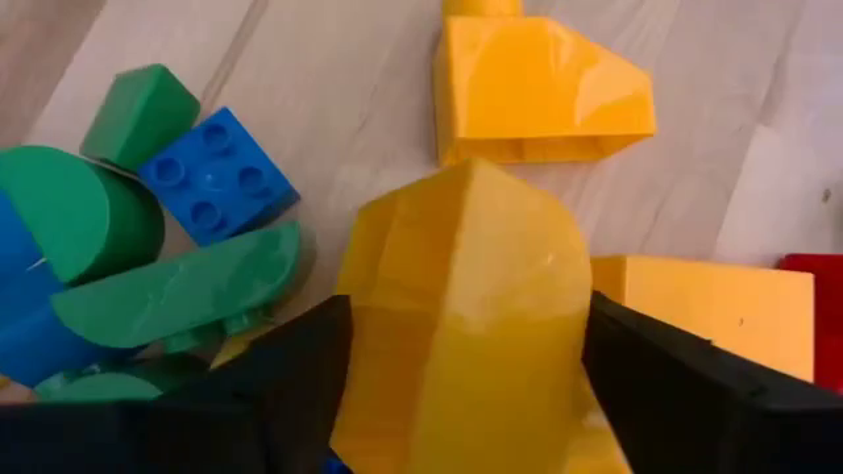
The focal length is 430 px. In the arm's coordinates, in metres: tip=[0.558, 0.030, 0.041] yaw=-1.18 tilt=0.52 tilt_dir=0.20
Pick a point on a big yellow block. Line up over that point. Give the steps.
Big yellow block: pixel (461, 303)
Spot straight below the gripper: (462, 311)
Gap right in the picture: about -0.006 m
Gap up in the picture: about 0.001 m
Picture right, in the arm's axes = (cos(yaw), sin(yaw)) = (cos(-1.18), sin(-1.18)) = (0.381, -0.925)
Picture up, in the arm's axes = (-sin(yaw), cos(yaw)) = (0.925, 0.381)
Move = gap right * picture right + gap up * picture up = -0.006 * (0.381, -0.925) + 0.001 * (0.925, 0.381) = (-0.001, 0.006) m
New position = tip + move = (0.558, 0.030) + (-0.001, 0.006) = (0.557, 0.036) m
Distance to move = sqrt((-0.001)^2 + 0.006^2) = 0.006 m
Lined up before the move (within 0.02 m)? 0.006 < 0.02, so yes
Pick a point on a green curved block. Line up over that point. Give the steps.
Green curved block: pixel (173, 296)
Spot straight below the gripper: (462, 311)
Gap right in the picture: about -0.072 m
Gap up in the picture: about 0.003 m
Picture right, in the arm's axes = (cos(yaw), sin(yaw)) = (cos(-1.18), sin(-1.18)) = (0.381, -0.925)
Picture up, in the arm's axes = (-sin(yaw), cos(yaw)) = (0.925, 0.381)
Move = gap right * picture right + gap up * picture up = -0.072 * (0.381, -0.925) + 0.003 * (0.925, 0.381) = (-0.025, 0.068) m
New position = tip + move = (0.558, 0.030) + (-0.025, 0.068) = (0.533, 0.098) m
Distance to move = sqrt((-0.025)^2 + 0.068^2) = 0.072 m
Lined up before the move (within 0.02 m)? 0.072 >= 0.02, so no
